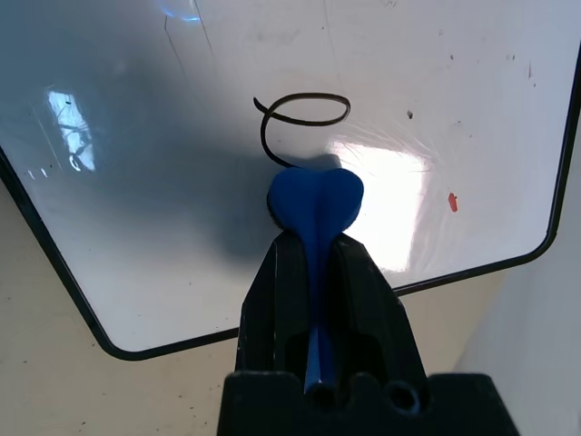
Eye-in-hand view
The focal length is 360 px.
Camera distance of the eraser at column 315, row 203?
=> 11.7 cm
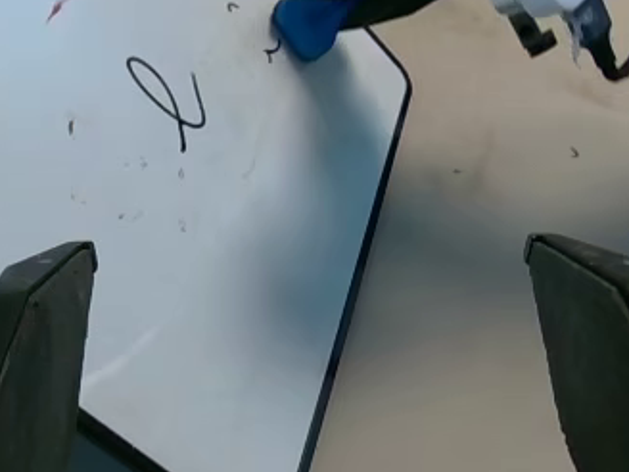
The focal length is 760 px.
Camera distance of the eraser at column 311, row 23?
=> 21.6 cm
